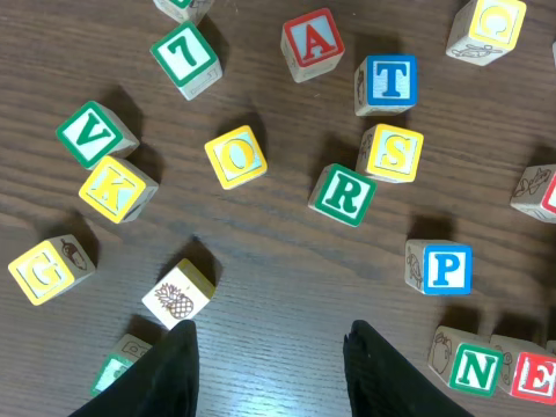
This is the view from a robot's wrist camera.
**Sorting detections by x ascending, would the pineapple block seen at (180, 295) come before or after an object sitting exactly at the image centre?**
before

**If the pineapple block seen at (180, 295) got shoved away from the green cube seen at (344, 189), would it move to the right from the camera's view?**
no

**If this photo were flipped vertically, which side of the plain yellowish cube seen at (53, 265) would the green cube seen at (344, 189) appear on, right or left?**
right

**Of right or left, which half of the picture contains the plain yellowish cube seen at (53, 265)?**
left

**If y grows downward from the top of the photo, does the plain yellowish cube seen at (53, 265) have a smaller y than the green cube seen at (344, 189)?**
no

